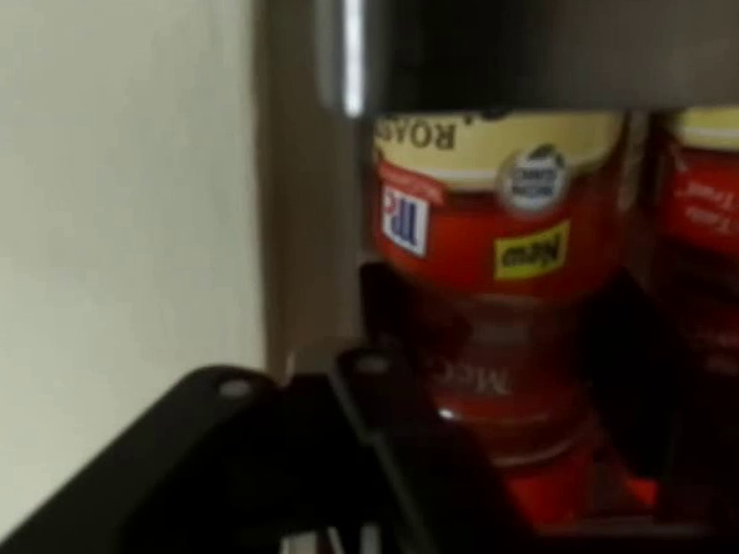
Give me the range from the camera to the red bottle at <502, 223>. A rough figure will do. Spell it out. fourteen centimetres
quick q: the spot at pixel <481, 49> under 5.9 centimetres from the cam? Return a boolean. false
Tell me: the spot at pixel <60, 532> or the spot at pixel <559, 136>, which is nearer the camera? the spot at pixel <60, 532>
Is it the case that the spot at pixel <276, 295> lies farther from the camera than the spot at pixel <547, 293>? Return a boolean. true
Give me the range from the camera to the spot at pixel <518, 448>. A rough figure will do. Spell it out. sixteen centimetres
What's the distance between the red bottle at <502, 223> and the spot at pixel <18, 221>? A rough figure will do. Spell it out. eight centimetres
Looking at this photo, what's the depth of the spot at pixel <18, 221>? A rough figure will do. Spell it out. sixteen centimetres
Between the spot at pixel <60, 532> and the spot at pixel <276, 295>, how far is it? A rough figure will do. Spell it out. nine centimetres
